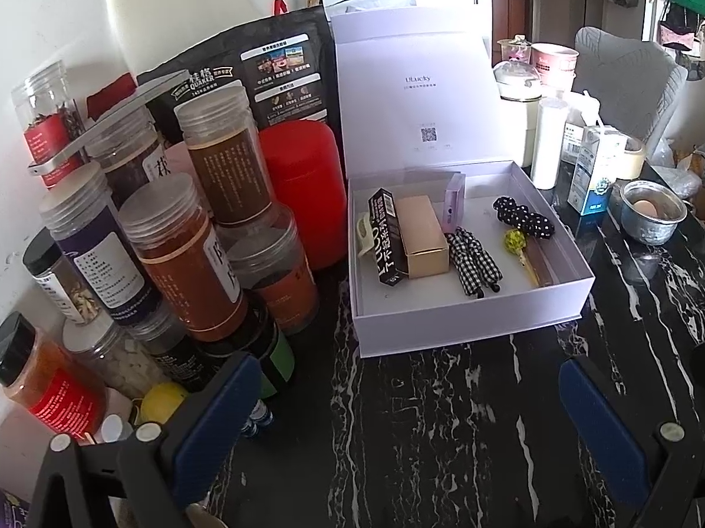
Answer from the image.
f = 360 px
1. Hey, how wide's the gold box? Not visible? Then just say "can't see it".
roughly 4.4 cm
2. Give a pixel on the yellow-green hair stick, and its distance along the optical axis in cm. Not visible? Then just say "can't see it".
(518,243), 39.3 cm
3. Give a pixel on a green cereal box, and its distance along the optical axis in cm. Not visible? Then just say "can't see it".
can't see it
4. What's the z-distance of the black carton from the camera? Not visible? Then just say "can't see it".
roughly 37.3 cm
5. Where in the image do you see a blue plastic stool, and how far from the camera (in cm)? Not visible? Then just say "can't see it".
can't see it
